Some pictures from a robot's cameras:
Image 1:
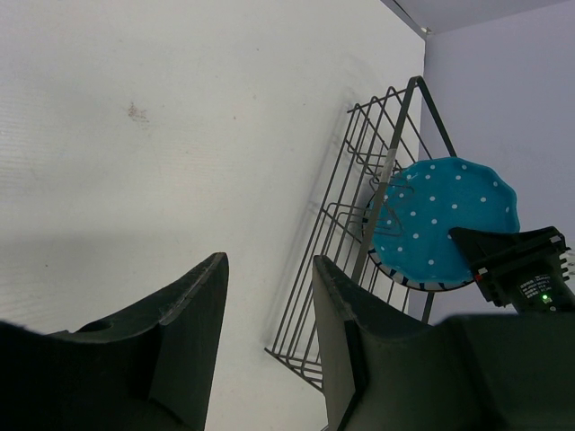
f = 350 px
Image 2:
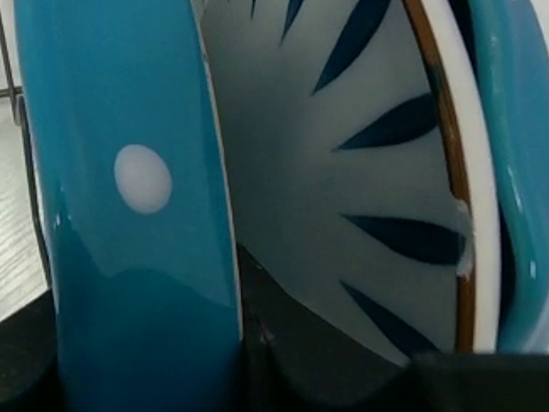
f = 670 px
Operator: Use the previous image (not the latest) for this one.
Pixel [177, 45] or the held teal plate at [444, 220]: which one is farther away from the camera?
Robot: The held teal plate at [444, 220]
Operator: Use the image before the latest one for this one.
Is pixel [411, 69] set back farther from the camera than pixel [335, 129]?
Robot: Yes
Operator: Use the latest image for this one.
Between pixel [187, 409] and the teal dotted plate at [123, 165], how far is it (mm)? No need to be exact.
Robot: Approximately 33 mm
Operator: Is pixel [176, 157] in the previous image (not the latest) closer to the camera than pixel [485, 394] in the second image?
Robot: No
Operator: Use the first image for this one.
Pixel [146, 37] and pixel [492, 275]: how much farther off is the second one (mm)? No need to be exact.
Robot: Approximately 102 mm
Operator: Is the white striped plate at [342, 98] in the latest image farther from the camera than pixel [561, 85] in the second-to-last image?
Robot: No
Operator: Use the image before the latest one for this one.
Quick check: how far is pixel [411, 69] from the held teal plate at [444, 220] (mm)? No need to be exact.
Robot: Approximately 344 mm
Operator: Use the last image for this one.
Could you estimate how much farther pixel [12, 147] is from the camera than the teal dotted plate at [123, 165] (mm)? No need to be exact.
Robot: Approximately 200 mm
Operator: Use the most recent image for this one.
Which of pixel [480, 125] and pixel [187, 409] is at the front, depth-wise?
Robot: Pixel [187, 409]
